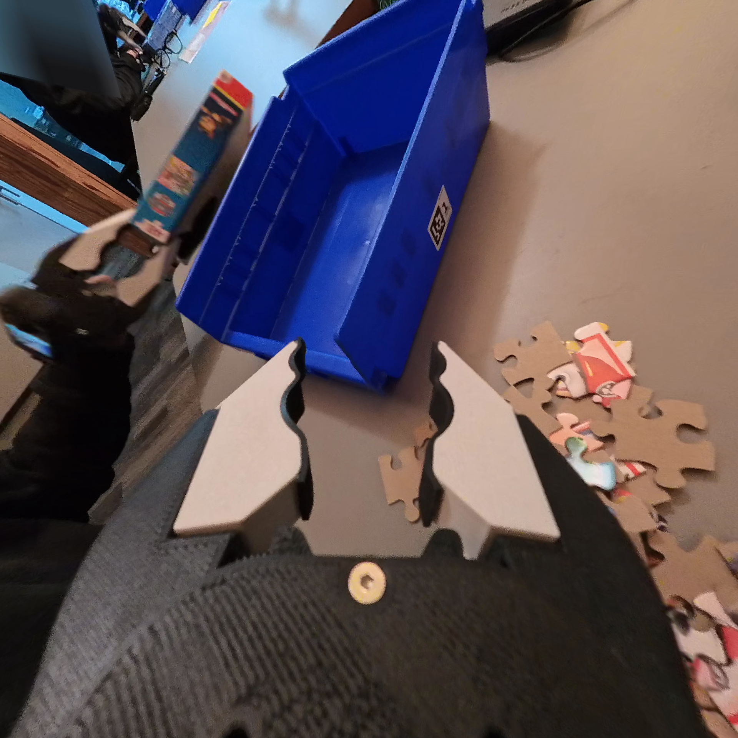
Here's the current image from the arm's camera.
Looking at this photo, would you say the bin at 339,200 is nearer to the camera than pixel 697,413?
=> Nope
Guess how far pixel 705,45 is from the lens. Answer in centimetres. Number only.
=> 21.2
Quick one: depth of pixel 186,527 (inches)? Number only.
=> 2.4
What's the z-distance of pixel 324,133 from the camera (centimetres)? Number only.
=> 36.4
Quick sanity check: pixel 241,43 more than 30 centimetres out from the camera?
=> Yep
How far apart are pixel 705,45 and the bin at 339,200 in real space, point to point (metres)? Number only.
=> 0.313
